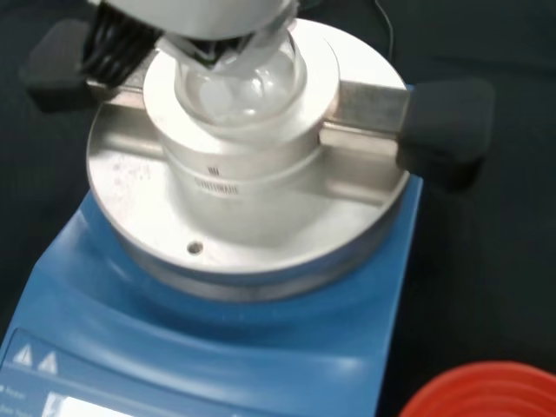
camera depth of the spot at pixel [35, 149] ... 35.3 cm
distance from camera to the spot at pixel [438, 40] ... 37.8 cm
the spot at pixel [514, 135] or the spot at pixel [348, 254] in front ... the spot at pixel [348, 254]
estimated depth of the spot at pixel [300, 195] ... 20.7 cm
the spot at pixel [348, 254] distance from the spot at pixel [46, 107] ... 14.0 cm
